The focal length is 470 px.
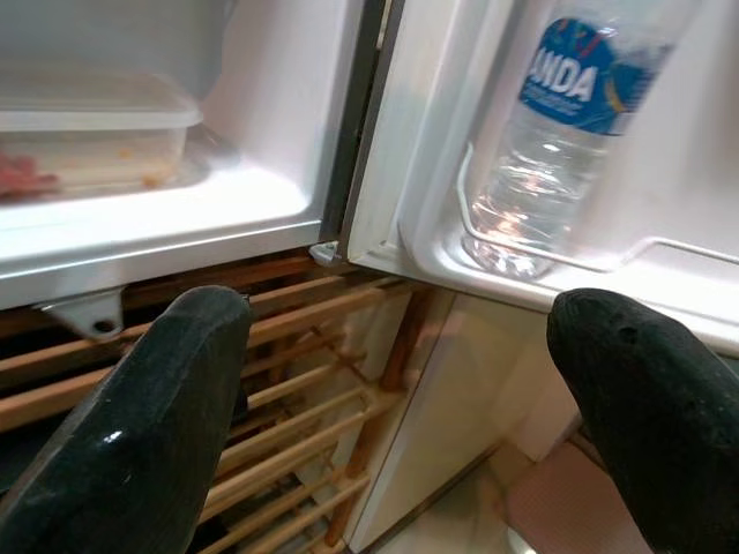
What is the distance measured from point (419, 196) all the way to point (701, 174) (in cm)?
16.2

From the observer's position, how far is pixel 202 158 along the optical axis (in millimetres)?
398

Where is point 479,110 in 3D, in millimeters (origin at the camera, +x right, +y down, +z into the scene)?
(60, -86, 250)

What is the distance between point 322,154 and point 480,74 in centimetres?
14.9

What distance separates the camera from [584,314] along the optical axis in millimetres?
86

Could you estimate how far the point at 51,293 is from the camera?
0.272 meters

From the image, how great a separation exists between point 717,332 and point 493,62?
18.6 cm

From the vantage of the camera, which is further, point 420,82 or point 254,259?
point 254,259

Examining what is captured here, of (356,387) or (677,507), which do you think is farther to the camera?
(356,387)

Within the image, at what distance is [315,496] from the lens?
0.691 metres

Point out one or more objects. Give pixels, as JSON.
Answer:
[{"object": "door shelf", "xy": [618, 279]}, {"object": "water bottle", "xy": [554, 139]}]

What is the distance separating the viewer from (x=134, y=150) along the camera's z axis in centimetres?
33.4

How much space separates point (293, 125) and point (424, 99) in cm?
12.8

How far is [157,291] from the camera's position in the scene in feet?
1.047

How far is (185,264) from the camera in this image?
327 mm

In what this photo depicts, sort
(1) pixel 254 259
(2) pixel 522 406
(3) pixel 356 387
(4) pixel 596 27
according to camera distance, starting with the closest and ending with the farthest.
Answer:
1. (4) pixel 596 27
2. (1) pixel 254 259
3. (3) pixel 356 387
4. (2) pixel 522 406

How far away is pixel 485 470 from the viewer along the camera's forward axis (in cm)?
96.5

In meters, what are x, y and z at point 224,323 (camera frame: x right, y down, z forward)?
(-0.025, 0.009, 0.080)
